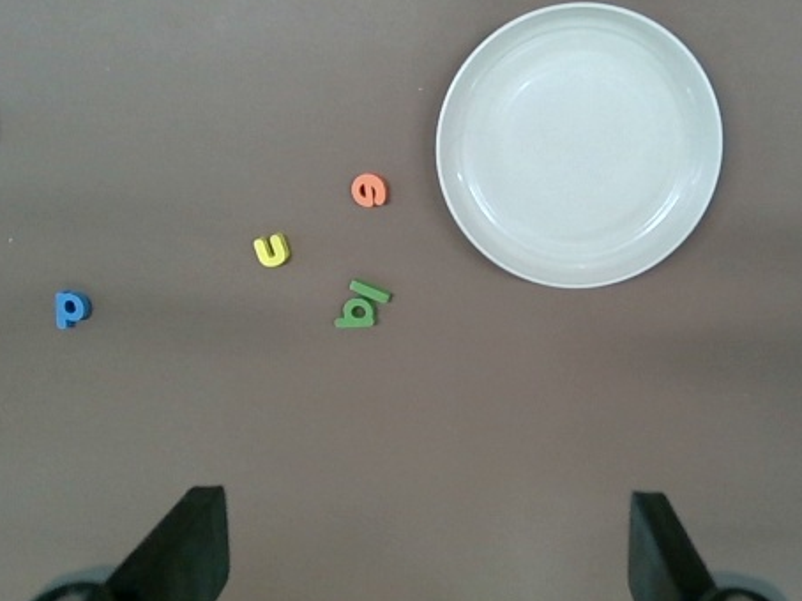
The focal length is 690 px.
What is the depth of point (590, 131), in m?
0.492
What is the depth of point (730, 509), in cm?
56.0
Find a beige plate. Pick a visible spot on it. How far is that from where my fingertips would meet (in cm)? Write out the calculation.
Where the fingertips would meet: pixel (434, 506), depth ~ 16.4 cm
Beige plate: pixel (580, 145), depth ~ 49.5 cm
Forward = object depth - fingertip depth = 49.5 - 16.4 = 33.1 cm
Right of the fingertips ~ 8.4 cm
Down from the fingertips ~ -14.0 cm
Total distance = sqrt(forward**2 + right**2 + down**2) = sqrt(33.1**2 + 8.4**2 + (-14.0)**2) = 36.9 cm
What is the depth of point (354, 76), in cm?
50.2
